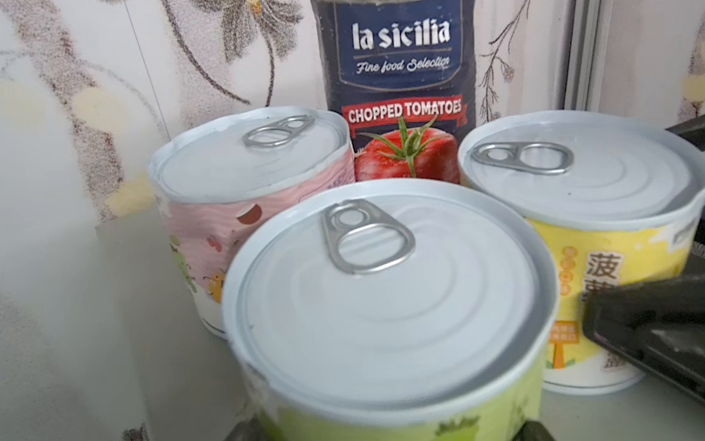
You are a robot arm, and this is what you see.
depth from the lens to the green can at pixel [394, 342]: 0.08 m
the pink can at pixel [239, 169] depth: 0.15 m
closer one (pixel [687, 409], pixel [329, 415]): pixel [329, 415]
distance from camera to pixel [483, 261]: 0.10 m
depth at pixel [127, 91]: 0.34 m
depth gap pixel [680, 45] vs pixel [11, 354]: 0.18 m
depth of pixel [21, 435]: 0.38 m
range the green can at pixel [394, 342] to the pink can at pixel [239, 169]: 0.09 m
